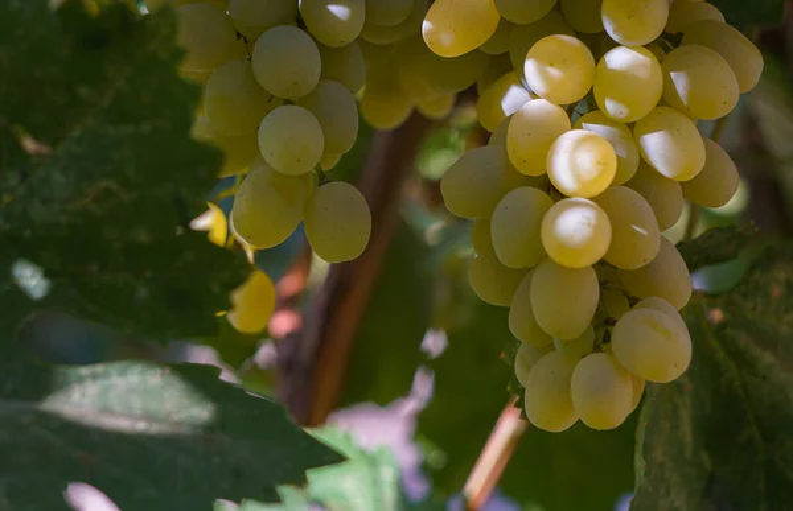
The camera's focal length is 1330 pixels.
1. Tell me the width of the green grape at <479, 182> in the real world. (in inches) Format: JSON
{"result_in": 0.8}
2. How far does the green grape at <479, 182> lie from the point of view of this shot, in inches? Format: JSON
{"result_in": 13.1}
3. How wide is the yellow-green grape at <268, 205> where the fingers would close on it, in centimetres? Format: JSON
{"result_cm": 1.8}
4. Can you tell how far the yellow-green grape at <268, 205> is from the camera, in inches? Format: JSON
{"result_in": 13.1}
